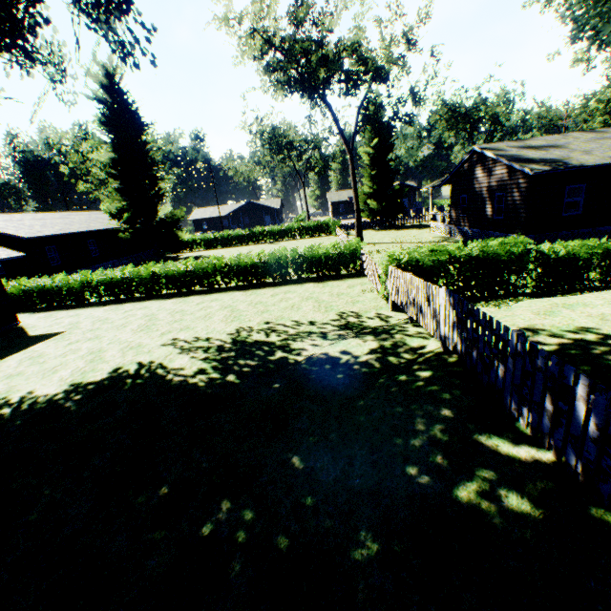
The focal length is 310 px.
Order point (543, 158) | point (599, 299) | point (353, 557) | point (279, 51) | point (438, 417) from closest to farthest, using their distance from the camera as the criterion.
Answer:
point (353, 557)
point (438, 417)
point (599, 299)
point (543, 158)
point (279, 51)

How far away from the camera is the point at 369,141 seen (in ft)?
128

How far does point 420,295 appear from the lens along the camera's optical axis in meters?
7.88

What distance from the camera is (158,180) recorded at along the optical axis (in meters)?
34.5

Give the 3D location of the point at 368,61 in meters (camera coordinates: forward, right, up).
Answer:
(27.73, 5.76, 22.14)

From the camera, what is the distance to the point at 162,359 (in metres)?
10.1

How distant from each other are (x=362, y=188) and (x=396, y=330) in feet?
122

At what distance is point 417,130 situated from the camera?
79.8 m

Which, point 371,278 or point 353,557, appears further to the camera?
point 371,278

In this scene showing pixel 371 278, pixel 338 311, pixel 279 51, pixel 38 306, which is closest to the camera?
pixel 338 311

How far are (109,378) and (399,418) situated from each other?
866 cm

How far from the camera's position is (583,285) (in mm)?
10820

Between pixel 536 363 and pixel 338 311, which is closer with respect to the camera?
pixel 536 363

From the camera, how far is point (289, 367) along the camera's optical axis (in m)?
8.44

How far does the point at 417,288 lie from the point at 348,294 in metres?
6.58

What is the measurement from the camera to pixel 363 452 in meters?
4.42

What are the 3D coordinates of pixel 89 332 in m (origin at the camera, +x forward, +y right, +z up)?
(13.77, -9.75, -1.23)

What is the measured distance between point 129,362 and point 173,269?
9.89 m

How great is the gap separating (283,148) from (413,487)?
2583 inches

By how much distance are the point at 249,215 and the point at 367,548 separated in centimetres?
7297

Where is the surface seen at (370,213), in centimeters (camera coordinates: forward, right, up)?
(4081, 874, 1231)

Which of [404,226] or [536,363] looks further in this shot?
[404,226]

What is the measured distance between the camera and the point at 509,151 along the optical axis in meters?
19.0
